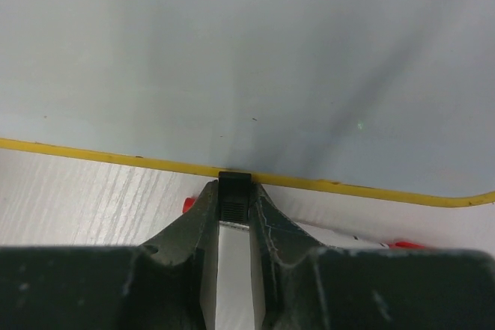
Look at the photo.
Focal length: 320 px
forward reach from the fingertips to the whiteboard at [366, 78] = 3.3 cm
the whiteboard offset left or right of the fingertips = right: 5.8 cm
